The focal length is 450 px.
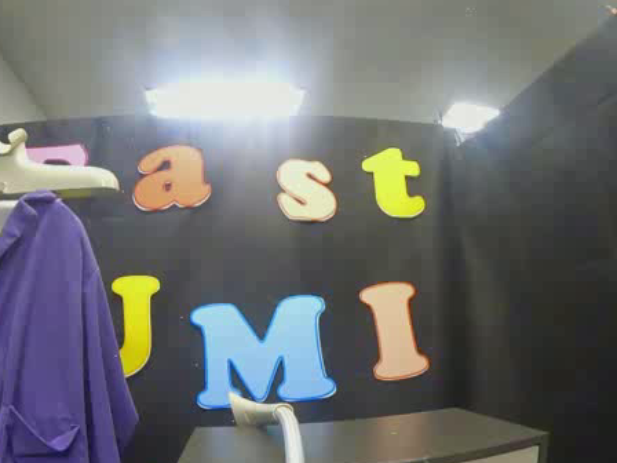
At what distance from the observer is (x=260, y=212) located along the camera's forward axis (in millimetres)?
1248

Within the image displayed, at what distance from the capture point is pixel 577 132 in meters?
0.873

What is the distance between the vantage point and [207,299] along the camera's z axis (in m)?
1.117

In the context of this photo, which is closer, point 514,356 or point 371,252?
point 514,356

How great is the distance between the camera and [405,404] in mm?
1033

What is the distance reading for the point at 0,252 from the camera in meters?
0.513

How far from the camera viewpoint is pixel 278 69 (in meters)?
3.057

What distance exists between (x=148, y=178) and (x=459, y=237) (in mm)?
912

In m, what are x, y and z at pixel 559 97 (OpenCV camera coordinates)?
(0.608, -0.392, 0.934)

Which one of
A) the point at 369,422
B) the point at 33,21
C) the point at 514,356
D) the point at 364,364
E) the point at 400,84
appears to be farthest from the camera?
the point at 400,84

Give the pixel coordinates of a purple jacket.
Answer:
(2, 381)

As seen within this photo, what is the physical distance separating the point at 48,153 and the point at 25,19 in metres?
1.961

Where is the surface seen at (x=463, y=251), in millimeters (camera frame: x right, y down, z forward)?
(424, 54, 1185)

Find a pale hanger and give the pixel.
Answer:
(13,178)

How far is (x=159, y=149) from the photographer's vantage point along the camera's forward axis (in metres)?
1.314

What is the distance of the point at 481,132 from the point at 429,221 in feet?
1.125

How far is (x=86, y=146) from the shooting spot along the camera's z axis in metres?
1.262

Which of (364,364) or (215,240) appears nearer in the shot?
(364,364)

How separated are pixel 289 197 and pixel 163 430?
79.2 centimetres
